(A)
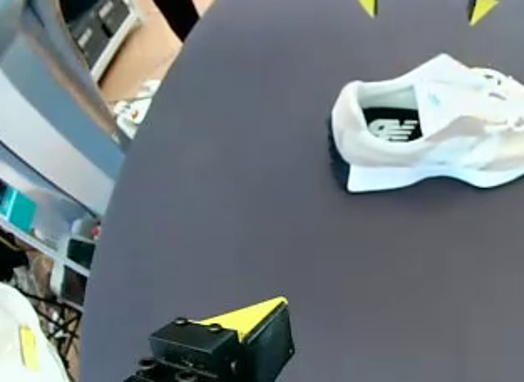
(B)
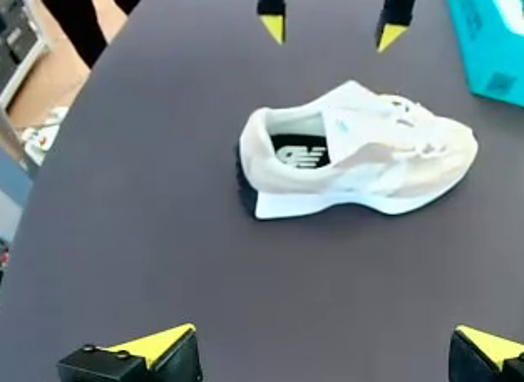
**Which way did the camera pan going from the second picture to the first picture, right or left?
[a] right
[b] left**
b

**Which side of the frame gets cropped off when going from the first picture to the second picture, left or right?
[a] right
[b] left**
b

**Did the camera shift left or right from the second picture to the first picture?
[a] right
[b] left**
b

